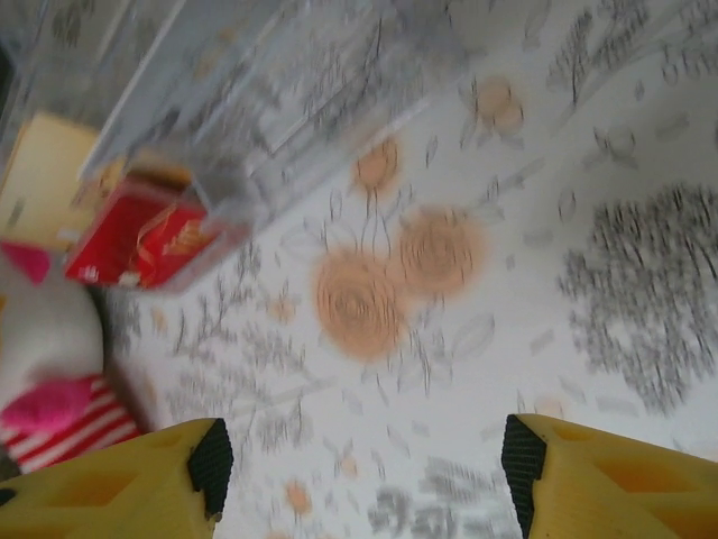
| z offset pixel <184, 404> from pixel <343, 110> (mm) | 115 |
| pixel <30, 186> depth estimate (mm) | 166 |
| 3D distance between pixel <640, 148> and pixel <11, 272> (mm) | 315 |
| pixel <594, 206> z-depth (mm) | 118 |
